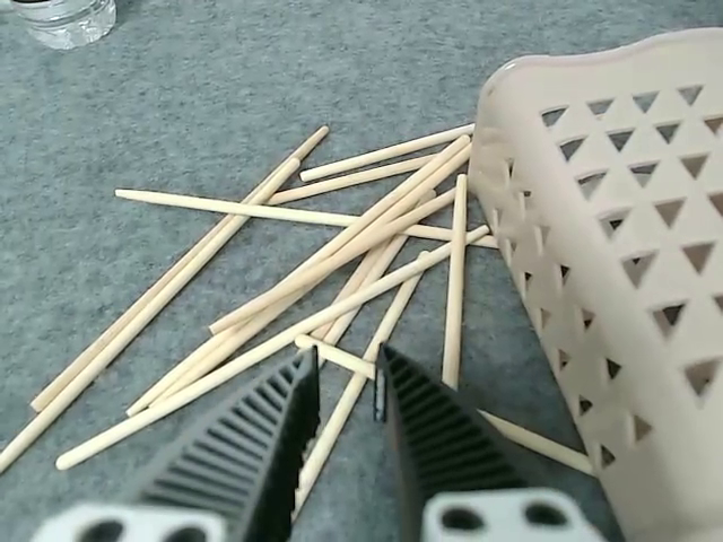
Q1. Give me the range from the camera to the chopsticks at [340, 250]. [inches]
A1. approximately 9.2 inches

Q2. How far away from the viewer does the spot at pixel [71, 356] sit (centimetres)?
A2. approximately 22.3 centimetres

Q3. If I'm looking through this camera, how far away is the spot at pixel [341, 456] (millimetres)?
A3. approximately 187 millimetres

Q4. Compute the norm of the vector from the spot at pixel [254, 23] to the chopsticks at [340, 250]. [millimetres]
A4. approximately 242 millimetres

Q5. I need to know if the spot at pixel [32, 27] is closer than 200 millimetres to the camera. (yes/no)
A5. no

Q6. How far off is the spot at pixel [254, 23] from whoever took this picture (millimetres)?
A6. approximately 383 millimetres

